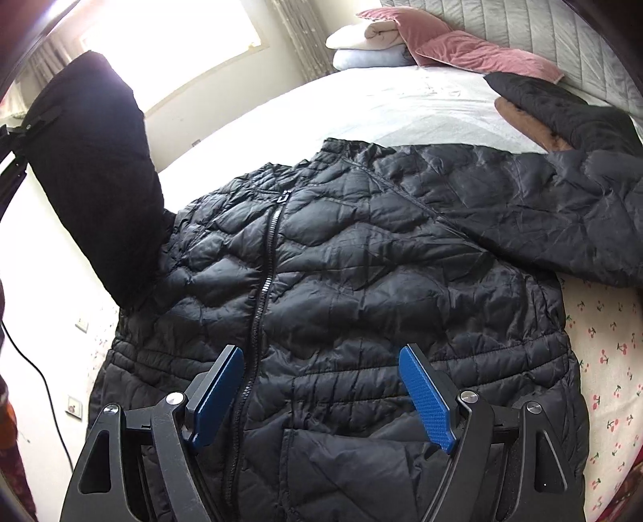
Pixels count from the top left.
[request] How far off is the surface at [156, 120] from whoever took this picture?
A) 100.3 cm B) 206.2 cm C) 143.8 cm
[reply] C
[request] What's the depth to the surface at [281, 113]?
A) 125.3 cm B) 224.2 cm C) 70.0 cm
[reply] C
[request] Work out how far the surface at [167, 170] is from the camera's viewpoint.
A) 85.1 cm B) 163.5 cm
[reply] A
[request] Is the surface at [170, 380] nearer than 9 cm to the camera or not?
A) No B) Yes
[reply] A
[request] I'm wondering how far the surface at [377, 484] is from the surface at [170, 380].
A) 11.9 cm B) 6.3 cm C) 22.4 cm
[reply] C
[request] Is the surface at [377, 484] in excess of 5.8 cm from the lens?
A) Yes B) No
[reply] A
